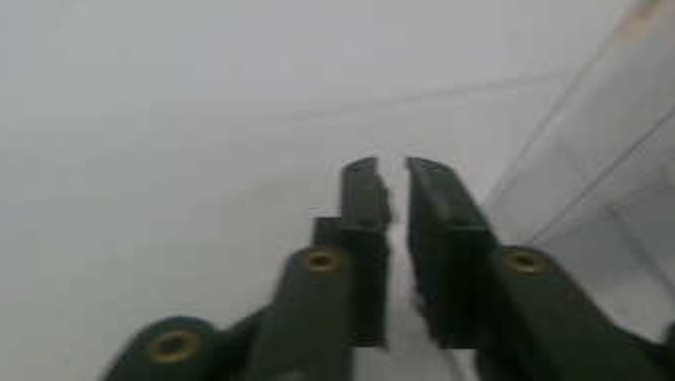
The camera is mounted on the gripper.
Question: please estimate depth for the surface at (586, 40)
Roughly is fine.
Answer: around 0.23 metres

Question: Depth reading at the surface at (134, 144)? Roughly is fine.
Answer: around 0.14 metres

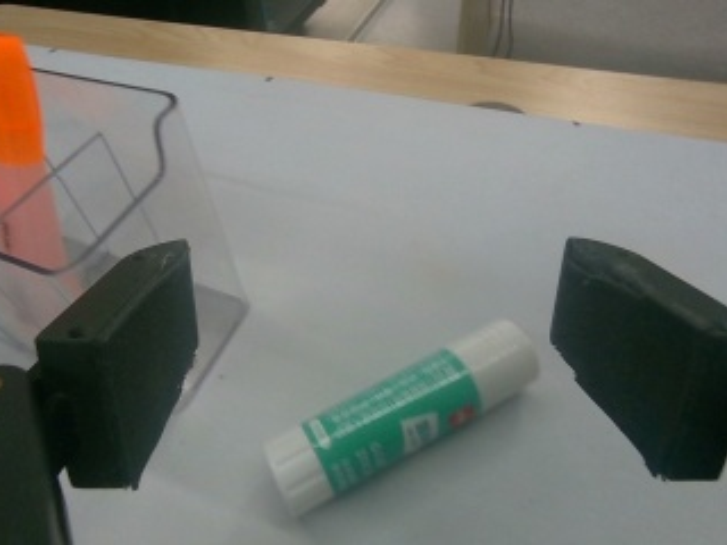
Question: please estimate depth for the surface at (5, 271)
Roughly is fine.
Answer: around 0.13 metres

Question: Depth reading at the surface at (373, 185)? Roughly is fine.
Answer: around 0.27 metres

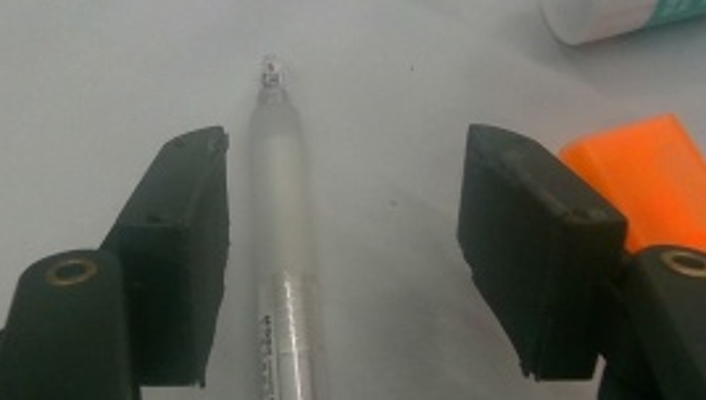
Question: please estimate depth for the orange highlighter at pixel (673, 188)
Roughly is fine.
Answer: around 0.11 metres

Question: Depth reading at the surface at (675, 227)? Roughly is fine.
Answer: around 0.11 metres

